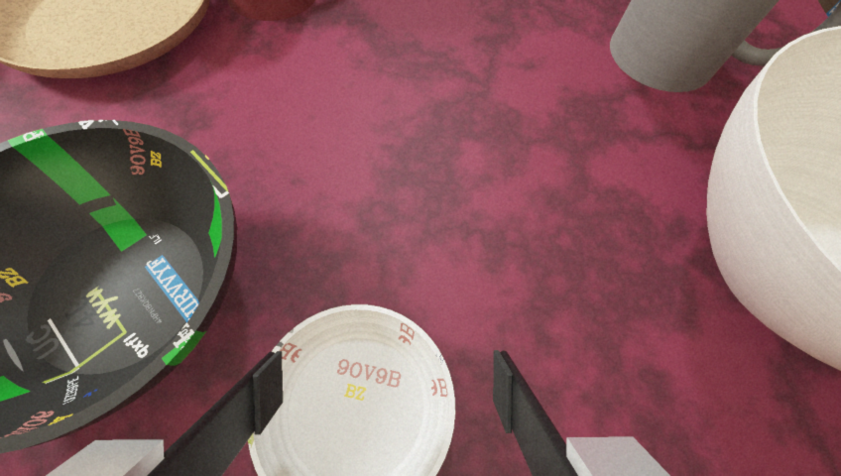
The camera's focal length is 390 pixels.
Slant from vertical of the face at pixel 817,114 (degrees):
27 deg
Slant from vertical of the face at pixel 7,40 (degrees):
63 deg
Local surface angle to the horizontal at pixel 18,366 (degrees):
46 deg
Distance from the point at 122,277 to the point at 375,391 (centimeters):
13.6 centimetres
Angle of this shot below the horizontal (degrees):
64 deg
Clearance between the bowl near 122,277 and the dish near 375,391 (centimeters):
2.7 centimetres
